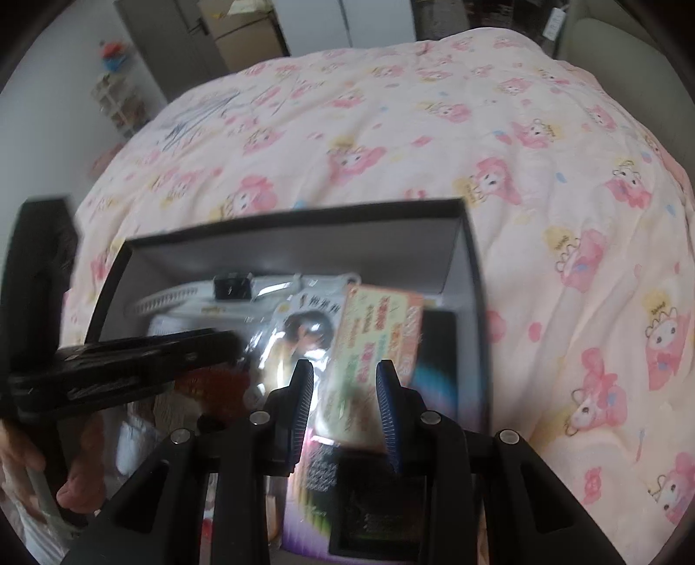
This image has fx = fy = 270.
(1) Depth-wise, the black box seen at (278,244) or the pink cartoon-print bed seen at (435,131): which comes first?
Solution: The black box is closest.
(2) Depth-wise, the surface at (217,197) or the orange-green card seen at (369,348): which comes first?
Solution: The orange-green card seen at (369,348) is closest.
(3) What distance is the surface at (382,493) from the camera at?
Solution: Close to 13 cm.
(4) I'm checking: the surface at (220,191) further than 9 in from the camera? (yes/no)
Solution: yes
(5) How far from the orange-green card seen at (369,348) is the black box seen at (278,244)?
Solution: ~10 cm
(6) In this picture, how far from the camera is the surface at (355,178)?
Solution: Approximately 30 cm.
